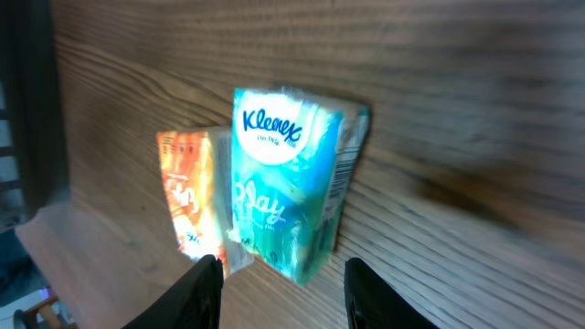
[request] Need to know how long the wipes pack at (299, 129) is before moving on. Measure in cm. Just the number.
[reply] 7
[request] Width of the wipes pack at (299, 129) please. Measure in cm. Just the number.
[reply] 5
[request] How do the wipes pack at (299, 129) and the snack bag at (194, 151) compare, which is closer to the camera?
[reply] wipes pack
